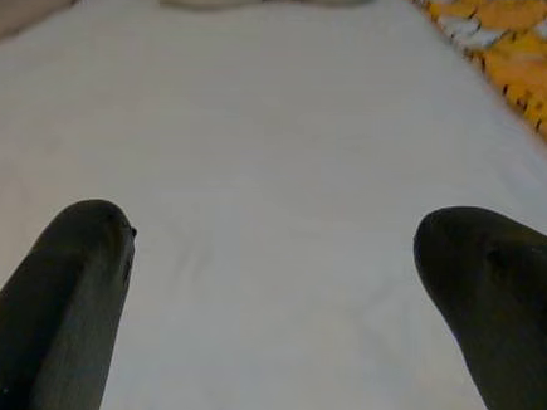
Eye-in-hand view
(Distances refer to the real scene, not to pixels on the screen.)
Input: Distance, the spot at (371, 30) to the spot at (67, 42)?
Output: The distance is about 55.7 centimeters.
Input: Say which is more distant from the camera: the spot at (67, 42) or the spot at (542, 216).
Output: The spot at (67, 42) is farther.
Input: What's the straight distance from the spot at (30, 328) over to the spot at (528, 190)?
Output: My estimate is 51.0 centimeters.
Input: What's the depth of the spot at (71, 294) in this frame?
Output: Roughly 6.8 centimeters from the viewpoint.
